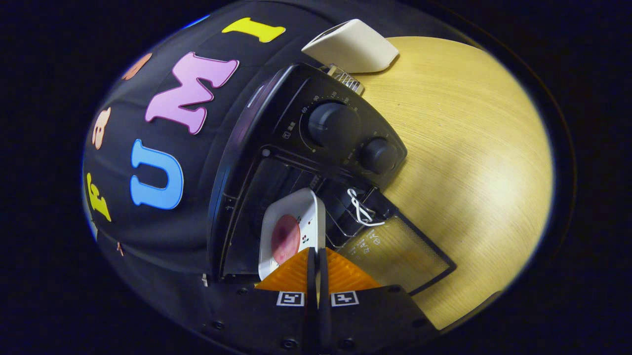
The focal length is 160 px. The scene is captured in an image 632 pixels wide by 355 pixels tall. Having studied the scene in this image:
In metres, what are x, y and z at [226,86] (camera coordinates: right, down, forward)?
(-0.346, -0.417, 0.417)

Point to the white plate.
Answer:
[306, 206]

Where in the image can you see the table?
[468, 162]

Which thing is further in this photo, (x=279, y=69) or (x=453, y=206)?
(x=279, y=69)

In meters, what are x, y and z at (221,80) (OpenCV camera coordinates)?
(-0.366, -0.442, 0.390)

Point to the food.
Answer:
(285, 238)

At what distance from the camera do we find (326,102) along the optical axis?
0.324 ft

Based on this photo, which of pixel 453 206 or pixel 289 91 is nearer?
pixel 289 91

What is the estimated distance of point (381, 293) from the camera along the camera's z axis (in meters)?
0.06

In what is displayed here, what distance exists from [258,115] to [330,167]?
0.07m

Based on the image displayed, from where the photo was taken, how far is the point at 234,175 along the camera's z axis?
0.10 metres

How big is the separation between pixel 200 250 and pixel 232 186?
841 mm

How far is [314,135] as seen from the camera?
0.10 metres

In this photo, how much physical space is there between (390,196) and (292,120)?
0.585 feet

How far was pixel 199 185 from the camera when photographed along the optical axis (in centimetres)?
54.2

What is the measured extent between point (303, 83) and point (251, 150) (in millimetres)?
61

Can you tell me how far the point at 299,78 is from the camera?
3.23 inches

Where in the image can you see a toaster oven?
(276,148)

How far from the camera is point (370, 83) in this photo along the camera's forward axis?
299mm

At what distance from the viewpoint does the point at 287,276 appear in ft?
0.30

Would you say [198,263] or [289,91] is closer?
[289,91]
